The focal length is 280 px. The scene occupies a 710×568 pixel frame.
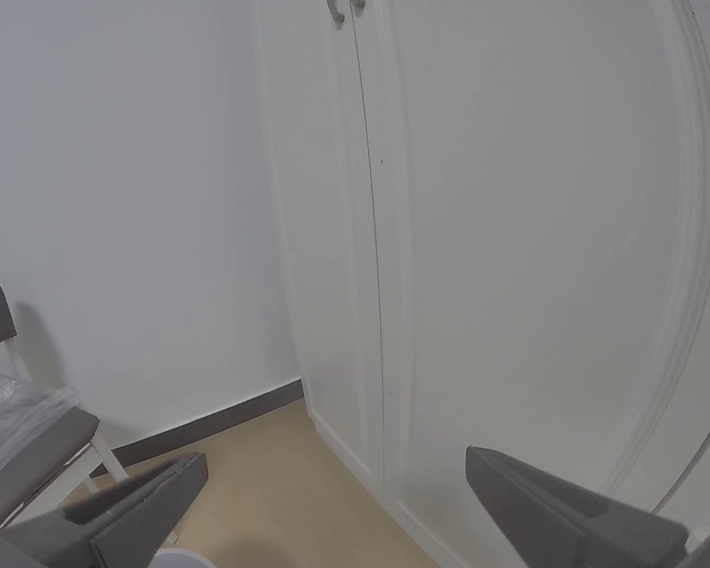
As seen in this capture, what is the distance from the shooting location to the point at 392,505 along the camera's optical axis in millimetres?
538

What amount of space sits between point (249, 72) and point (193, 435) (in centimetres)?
125.3

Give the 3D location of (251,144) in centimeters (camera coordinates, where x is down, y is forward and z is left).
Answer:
(-44.2, 80.7, 31.5)

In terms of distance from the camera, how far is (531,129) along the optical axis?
195 millimetres

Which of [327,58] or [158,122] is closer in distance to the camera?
[327,58]

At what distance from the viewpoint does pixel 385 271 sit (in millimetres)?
392

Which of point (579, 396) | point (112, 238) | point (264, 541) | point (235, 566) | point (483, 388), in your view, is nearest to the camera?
point (579, 396)

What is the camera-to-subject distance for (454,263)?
0.969 feet

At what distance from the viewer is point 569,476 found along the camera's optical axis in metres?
0.206

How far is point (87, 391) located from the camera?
60.4 cm

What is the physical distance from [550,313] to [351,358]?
0.380m

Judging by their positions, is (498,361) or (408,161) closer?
(498,361)

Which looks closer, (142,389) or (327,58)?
(327,58)

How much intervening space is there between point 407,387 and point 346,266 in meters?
0.216

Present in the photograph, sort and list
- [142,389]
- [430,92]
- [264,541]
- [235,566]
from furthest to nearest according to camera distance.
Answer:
1. [142,389]
2. [264,541]
3. [235,566]
4. [430,92]

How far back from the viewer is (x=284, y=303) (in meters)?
0.978

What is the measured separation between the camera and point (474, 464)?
0.079 m

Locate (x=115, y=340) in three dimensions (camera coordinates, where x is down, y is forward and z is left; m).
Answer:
(0.153, 0.653, 0.712)

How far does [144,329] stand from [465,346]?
0.862 meters

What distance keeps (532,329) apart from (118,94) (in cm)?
104.1

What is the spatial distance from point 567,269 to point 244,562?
837 mm

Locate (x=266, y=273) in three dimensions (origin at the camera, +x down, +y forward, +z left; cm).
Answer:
(-3.9, 92.0, 29.7)

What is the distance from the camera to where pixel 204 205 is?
0.763 metres
